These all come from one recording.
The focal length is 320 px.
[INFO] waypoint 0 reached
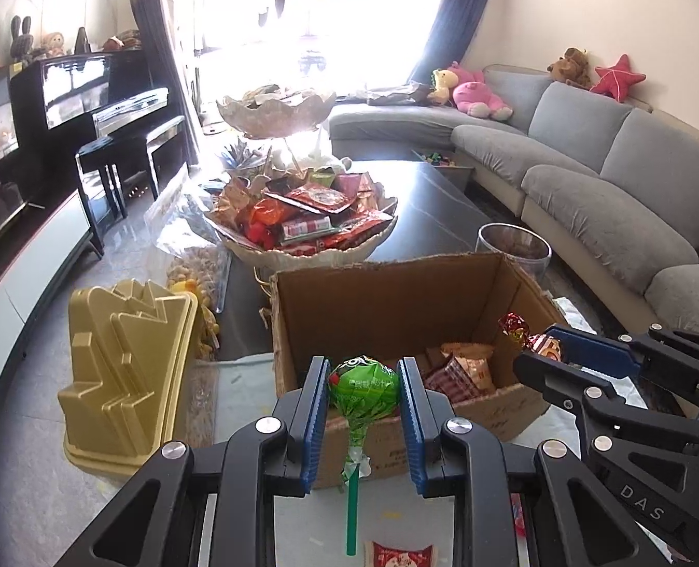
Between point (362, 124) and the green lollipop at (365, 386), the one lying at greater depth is point (362, 124).
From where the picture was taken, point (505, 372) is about 0.3m away.
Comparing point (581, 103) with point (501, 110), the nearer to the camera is point (581, 103).
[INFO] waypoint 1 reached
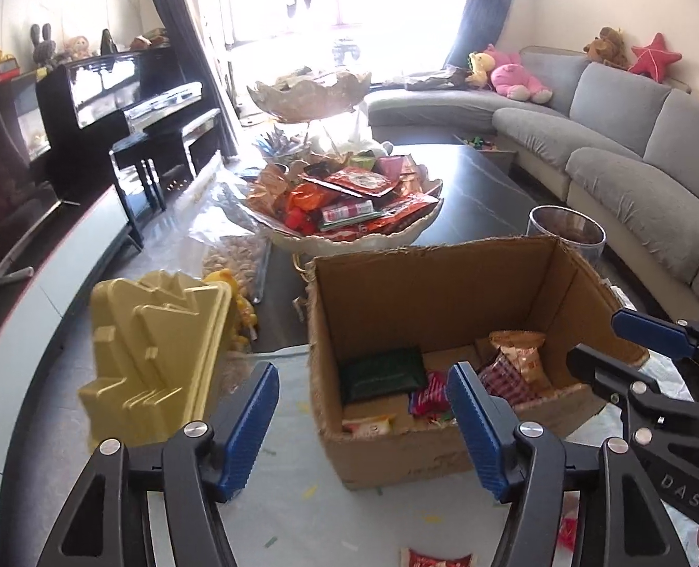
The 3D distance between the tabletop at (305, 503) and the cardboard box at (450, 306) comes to 0.2m.
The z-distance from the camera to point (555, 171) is 1.1m.
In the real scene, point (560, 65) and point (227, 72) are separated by 3.5m, point to point.
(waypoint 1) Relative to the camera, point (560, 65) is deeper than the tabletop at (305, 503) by 1.2m.
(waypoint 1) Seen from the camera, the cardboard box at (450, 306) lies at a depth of 0.3m.
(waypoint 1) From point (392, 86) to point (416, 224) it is 1.9m.
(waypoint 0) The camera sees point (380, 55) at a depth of 3.2m.
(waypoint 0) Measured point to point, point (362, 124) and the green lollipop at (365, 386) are 1.8m apart.
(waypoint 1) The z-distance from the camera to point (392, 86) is 1.8m.
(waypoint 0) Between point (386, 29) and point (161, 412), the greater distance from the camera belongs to point (386, 29).
